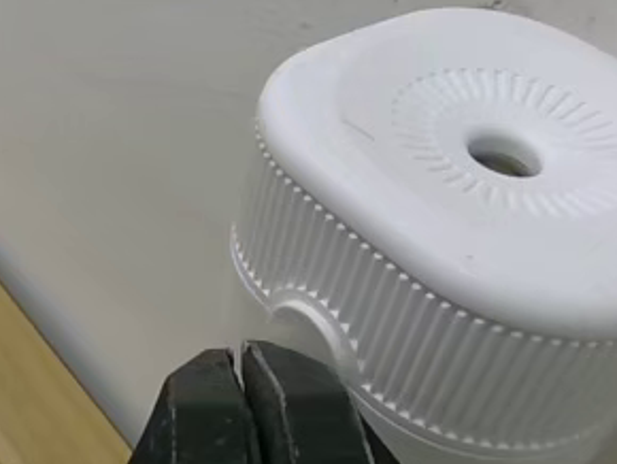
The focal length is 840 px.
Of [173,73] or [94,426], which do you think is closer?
[173,73]

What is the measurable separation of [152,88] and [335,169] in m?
0.205

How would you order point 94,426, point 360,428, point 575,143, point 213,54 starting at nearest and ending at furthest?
point 360,428, point 575,143, point 213,54, point 94,426

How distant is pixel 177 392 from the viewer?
0.081 m

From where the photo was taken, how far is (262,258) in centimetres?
10.0

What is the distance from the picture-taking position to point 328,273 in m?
0.093

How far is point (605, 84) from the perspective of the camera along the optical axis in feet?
0.376

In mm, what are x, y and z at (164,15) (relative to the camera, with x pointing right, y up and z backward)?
(-46, 69, -268)

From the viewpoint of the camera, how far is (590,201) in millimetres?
97

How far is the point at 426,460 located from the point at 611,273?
27 millimetres

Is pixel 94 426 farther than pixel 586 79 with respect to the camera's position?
Yes

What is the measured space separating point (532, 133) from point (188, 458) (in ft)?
0.198

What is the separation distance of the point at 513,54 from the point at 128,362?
0.291 m

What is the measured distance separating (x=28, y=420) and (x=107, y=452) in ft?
0.139

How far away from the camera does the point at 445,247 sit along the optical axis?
85 mm

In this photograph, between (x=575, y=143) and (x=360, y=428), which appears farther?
(x=575, y=143)

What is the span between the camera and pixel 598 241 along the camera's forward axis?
0.299ft

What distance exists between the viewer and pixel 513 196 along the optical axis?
0.095 metres

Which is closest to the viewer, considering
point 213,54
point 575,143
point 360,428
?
point 360,428

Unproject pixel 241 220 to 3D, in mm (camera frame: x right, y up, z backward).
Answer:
(-8, 1, -105)

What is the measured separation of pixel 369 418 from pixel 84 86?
10.41 inches

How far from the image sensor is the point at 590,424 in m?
0.094

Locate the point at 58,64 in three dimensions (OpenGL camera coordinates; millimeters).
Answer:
(-103, 70, -338)
